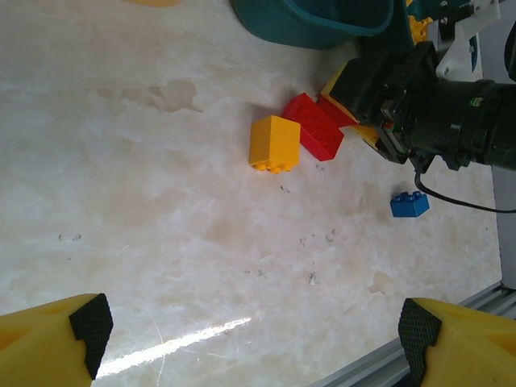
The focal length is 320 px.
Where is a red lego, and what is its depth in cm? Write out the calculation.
Position in the image: (321, 135)
Opposite edges: (289, 103), (336, 153)
Apparent size = √((336 − 289)² + (153 − 103)²) = 69 px
True size ≈ 6.8 cm
Distance from the camera = focal length × true size / apparent size = 320 × 6.8 / 69 = 31.5 cm
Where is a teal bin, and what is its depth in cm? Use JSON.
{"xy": [319, 24], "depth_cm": 25.2}
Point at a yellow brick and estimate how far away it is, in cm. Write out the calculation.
Position in the image: (275, 145)
Opposite edges: (250, 142), (299, 146)
Apparent size = √((299 − 250)² + (146 − 142)²) = 49 px
True size ≈ 4.4 cm
Distance from the camera = focal length × true size / apparent size = 320 × 4.4 / 49 = 28.7 cm
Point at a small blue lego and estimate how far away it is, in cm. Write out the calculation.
Position in the image: (405, 205)
Opposite edges: (409, 194), (410, 217)
Apparent size = √((410 − 409)² + (217 − 194)²) = 23 px
True size ≈ 2.8 cm
Distance from the camera = focal length × true size / apparent size = 320 × 2.8 / 23 = 39.0 cm
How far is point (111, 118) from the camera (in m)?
0.225
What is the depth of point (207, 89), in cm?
26.8
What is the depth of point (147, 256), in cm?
23.3
